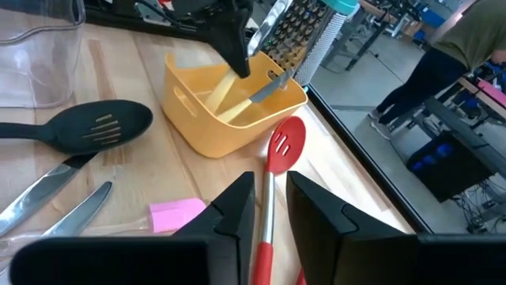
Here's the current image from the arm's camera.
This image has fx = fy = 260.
<question>Which way must the camera pan, right or left, for the metal blade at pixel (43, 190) to leave the frame without ever passing the middle?</question>
<answer>Right.</answer>
<question>If the photo were rotated a quarter turn counterclockwise, would the metal blade end up nearer the bottom or top?</question>
<answer>Bottom.</answer>
